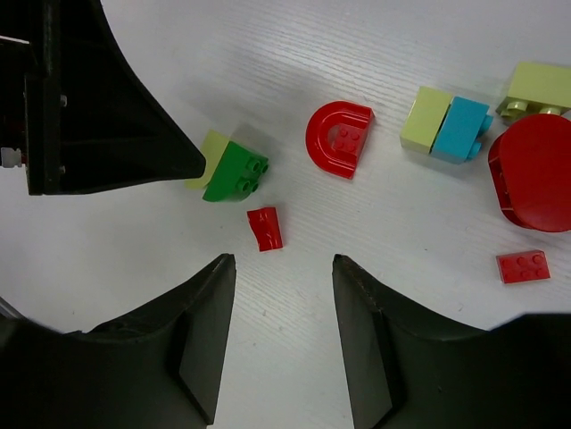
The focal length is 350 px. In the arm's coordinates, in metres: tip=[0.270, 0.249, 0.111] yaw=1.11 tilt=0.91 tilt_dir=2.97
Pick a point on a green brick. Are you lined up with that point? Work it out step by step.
Green brick: pixel (235, 180)
Spot straight below the gripper: (338, 242)
Offset right in the image: about -0.067 m
Offset up in the image: about 0.044 m
Image right, in the arm's axes = (cos(yaw), sin(yaw)) = (cos(1.11), sin(1.11)) = (0.445, 0.896)
Image up, in the arm's axes = (-sin(yaw), cos(yaw)) = (-0.896, 0.445)
Move = offset right * image right + offset up * image up = -0.067 * (0.445, 0.896) + 0.044 * (-0.896, 0.445) = (-0.069, -0.040) m
New position = tip + move = (0.270, 0.249) + (-0.069, -0.040) = (0.201, 0.209) m
Distance to move = sqrt((-0.069)^2 + (-0.040)^2) = 0.080 m
Lined up (within 0.02 m)? 0.080 >= 0.02, so no
